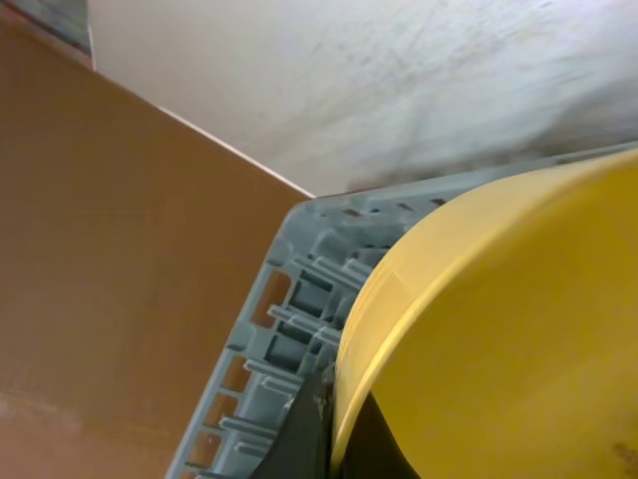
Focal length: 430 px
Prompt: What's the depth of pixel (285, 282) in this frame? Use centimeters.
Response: 47.1 centimeters

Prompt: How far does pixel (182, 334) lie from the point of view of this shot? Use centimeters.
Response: 63.4 centimeters

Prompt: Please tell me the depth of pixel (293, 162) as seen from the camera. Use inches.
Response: 23.8 inches

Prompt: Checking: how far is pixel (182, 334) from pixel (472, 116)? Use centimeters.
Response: 49.9 centimeters

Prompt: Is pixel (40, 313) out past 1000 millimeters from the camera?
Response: no

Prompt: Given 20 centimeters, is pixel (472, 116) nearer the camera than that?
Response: no

